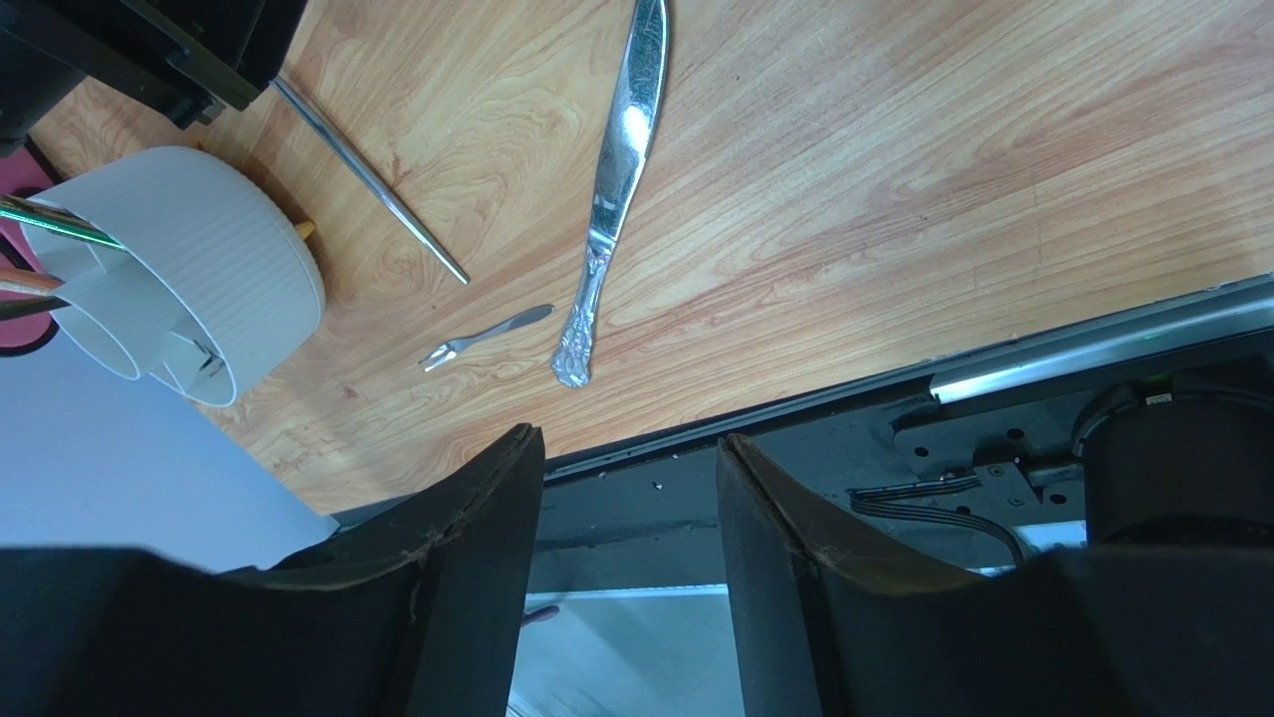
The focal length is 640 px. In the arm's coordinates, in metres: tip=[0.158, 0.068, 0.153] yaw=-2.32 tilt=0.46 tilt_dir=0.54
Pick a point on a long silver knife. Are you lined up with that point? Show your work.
Long silver knife: at (643, 71)
Where the gripper would land: (792, 165)
Offset right in the image ≈ -0.060 m
Offset up in the image ≈ 0.028 m
Image right, in the arm's axes = (cos(yaw), sin(yaw)) = (cos(-2.32), sin(-2.32)) = (-0.681, -0.732)
Image up, in the arm's axes = (-sin(yaw), cos(yaw)) = (0.732, -0.681)
Move = offset right × image right + offset up × image up = -0.060 × (-0.681, -0.732) + 0.028 × (0.732, -0.681) = (0.061, 0.025) m
Goal = tip + move = (0.158, 0.068) + (0.061, 0.025) = (0.219, 0.093) m
Length of the move = √(0.061² + 0.025²) = 0.066 m
Lined up (within 0.02 m)? 0.066 ≥ 0.02, so no
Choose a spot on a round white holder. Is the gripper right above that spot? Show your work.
Round white holder: at (223, 280)
Where the gripper would land: (792, 165)
Offset right in the image ≈ -0.285 m
Offset up in the image ≈ -0.093 m
Image right, in the arm's axes = (cos(yaw), sin(yaw)) = (cos(-2.32), sin(-2.32)) = (-0.681, -0.732)
Image up, in the arm's axes = (-sin(yaw), cos(yaw)) = (0.732, -0.681)
Move = offset right × image right + offset up × image up = -0.285 × (-0.681, -0.732) + (-0.093) × (0.732, -0.681) = (0.126, 0.272) m
Goal = tip + move = (0.158, 0.068) + (0.126, 0.272) = (0.284, 0.340) m
Length of the move = √(0.126² + 0.272²) = 0.300 m
Lined up (within 0.02 m)? 0.300 ≥ 0.02, so no
